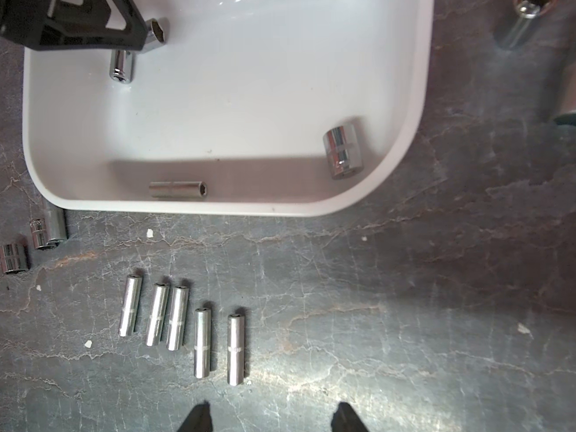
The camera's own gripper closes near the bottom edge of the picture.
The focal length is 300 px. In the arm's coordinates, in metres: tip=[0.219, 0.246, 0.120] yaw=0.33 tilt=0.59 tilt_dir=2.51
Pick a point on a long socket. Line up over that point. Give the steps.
Long socket: pixel (180, 291)
Spot straight below the gripper: (328, 338)
Gap right in the image ≈ -0.110 m
Gap up in the image ≈ 0.026 m
Image right, in the arm's axes = (cos(yaw), sin(yaw)) = (cos(0.33), sin(0.33)) = (0.946, 0.324)
Image up, in the arm's axes = (-sin(yaw), cos(yaw)) = (-0.324, 0.946)
Move = gap right × image right + gap up × image up = -0.110 × (0.946, 0.324) + 0.026 × (-0.324, 0.946) = (-0.112, -0.011) m
Target = tip + move = (0.219, 0.246) + (-0.112, -0.011) = (0.107, 0.235) m
Length of the move = √((-0.112)² + (-0.011)²) = 0.113 m
Already lined up (within 0.02 m)? 0.113 ≥ 0.02, so no
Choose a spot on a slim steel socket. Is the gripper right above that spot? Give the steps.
Slim steel socket: pixel (133, 280)
Spot straight below the gripper: (328, 338)
Gap right in the image ≈ -0.156 m
Gap up in the image ≈ 0.032 m
Image right, in the arm's axes = (cos(yaw), sin(yaw)) = (cos(0.33), sin(0.33)) = (0.946, 0.324)
Image up, in the arm's axes = (-sin(yaw), cos(yaw)) = (-0.324, 0.946)
Move = gap right × image right + gap up × image up = -0.156 × (0.946, 0.324) + 0.032 × (-0.324, 0.946) = (-0.158, -0.020) m
Target = tip + move = (0.219, 0.246) + (-0.158, -0.020) = (0.061, 0.226) m
Length of the move = √((-0.158)² + (-0.020)²) = 0.159 m
Lined up (within 0.02 m)? 0.159 ≥ 0.02, so no
